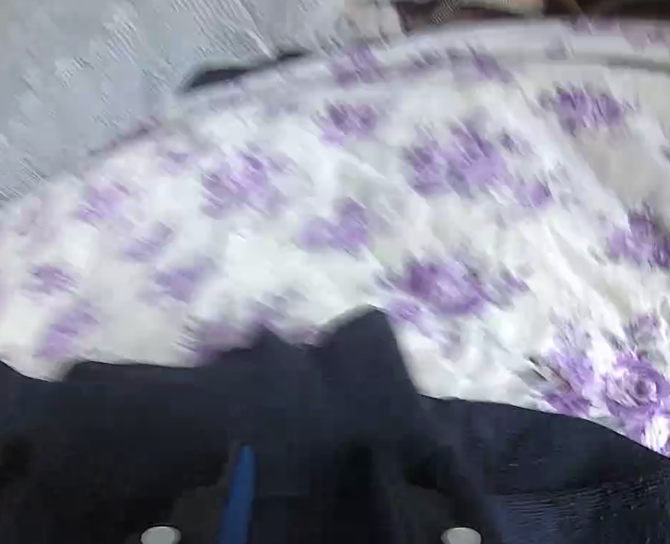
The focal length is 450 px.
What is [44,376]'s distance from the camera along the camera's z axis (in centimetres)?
23.5

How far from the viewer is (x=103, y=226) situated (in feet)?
1.17

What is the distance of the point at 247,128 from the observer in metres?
0.35

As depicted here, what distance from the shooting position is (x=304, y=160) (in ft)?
0.98

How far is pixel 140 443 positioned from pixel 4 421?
4.25 inches

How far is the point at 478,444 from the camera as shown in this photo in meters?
0.10

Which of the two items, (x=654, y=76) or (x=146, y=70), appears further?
(x=146, y=70)

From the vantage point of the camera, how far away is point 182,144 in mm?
386

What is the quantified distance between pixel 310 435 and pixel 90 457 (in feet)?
0.31

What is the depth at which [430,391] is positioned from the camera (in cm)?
14.9

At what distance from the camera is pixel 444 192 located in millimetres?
228

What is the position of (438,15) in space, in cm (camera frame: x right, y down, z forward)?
(10.9, -27.2, 40.6)

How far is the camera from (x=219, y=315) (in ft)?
0.71

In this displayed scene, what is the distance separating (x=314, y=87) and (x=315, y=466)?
0.31m

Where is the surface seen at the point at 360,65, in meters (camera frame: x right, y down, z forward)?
(0.022, -0.166, 0.331)

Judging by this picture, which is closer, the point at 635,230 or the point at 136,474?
the point at 136,474

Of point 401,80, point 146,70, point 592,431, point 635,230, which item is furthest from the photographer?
point 146,70

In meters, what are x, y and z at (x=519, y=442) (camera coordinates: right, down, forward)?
(0.050, 0.044, 0.106)

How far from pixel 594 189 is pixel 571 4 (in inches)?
12.46

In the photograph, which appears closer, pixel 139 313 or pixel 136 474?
pixel 136 474

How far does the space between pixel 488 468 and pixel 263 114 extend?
1.062 feet

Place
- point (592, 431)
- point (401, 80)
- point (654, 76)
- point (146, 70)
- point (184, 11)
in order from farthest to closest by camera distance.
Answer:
point (146, 70) > point (184, 11) > point (401, 80) > point (654, 76) > point (592, 431)

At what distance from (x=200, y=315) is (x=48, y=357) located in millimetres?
125
